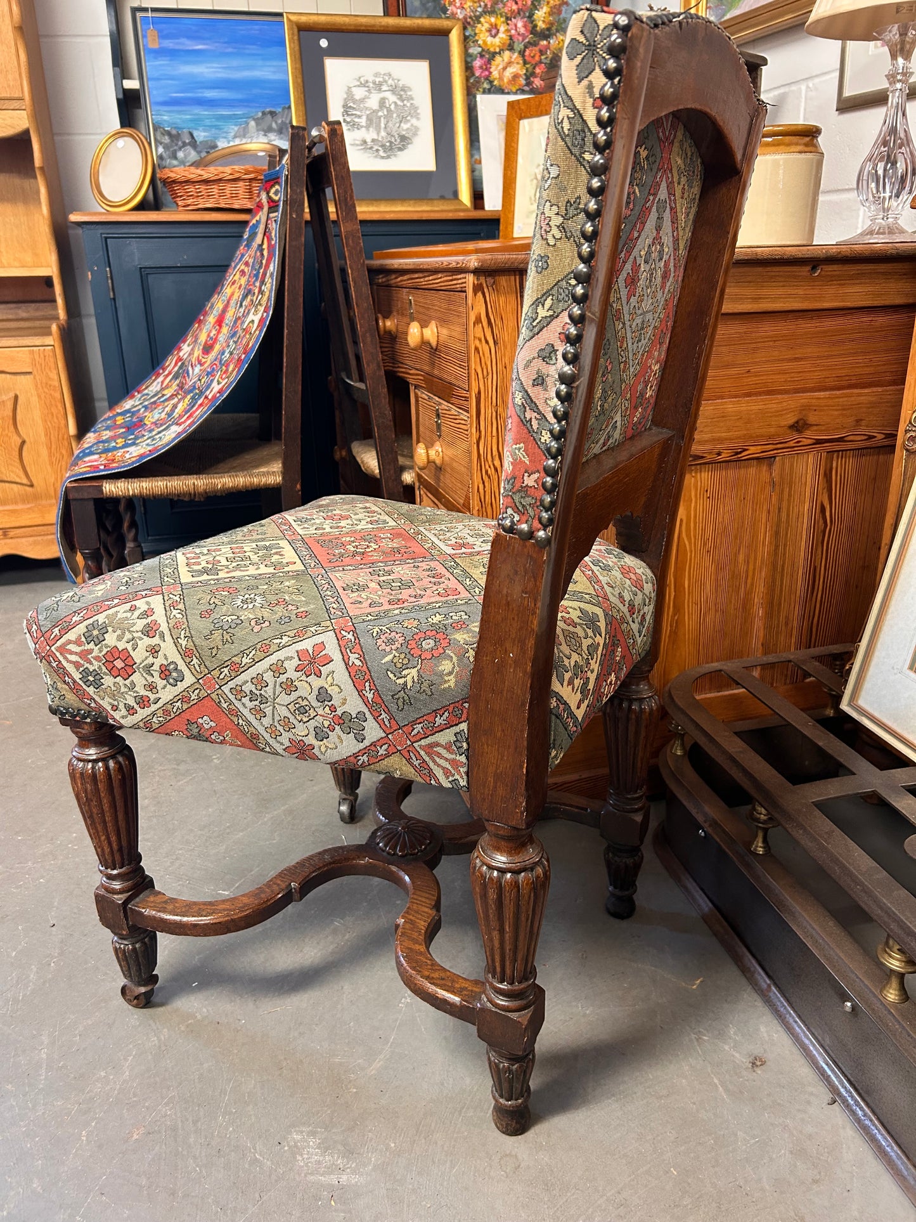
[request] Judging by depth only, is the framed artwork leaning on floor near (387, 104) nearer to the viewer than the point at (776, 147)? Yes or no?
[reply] no
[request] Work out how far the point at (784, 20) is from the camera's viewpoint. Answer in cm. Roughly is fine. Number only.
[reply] 207
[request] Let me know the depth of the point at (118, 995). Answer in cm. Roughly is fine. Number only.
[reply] 158
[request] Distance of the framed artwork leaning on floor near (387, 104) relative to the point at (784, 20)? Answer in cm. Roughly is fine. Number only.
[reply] 121
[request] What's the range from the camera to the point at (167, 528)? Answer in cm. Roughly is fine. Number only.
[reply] 310
